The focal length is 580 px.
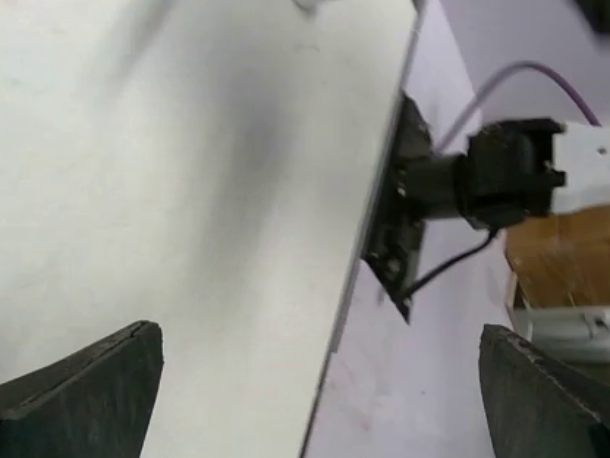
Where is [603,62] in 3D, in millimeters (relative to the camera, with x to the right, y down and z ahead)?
(382, -213, 727)

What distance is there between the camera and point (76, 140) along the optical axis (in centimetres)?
26.9

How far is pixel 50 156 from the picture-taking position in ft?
0.845

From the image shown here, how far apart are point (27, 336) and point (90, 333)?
0.099 ft

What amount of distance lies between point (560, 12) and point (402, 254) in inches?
14.84

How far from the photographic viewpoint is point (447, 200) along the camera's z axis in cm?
52.3

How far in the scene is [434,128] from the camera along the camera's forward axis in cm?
66.9

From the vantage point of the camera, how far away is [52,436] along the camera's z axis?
9.4cm

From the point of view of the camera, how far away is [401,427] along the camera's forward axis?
21.06 inches

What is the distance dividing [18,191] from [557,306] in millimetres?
968

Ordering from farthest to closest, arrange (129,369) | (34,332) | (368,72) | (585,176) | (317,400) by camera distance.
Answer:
(368,72) → (585,176) → (317,400) → (34,332) → (129,369)

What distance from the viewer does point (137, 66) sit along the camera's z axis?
0.304 meters

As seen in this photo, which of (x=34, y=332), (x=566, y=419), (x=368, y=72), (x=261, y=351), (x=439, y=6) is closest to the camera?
(x=566, y=419)

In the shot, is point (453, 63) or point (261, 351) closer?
point (261, 351)

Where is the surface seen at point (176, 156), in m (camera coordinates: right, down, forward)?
(-0.069, -0.039, 0.321)

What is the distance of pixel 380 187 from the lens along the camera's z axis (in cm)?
52.8

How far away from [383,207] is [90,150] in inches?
12.03

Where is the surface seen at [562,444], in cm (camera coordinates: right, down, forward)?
(4.1, 3.4, 8.7)

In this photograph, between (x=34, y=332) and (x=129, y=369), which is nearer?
(x=129, y=369)

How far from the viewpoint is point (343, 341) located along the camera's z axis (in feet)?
1.491

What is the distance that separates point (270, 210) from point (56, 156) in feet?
0.517

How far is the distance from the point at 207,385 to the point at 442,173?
0.302 metres
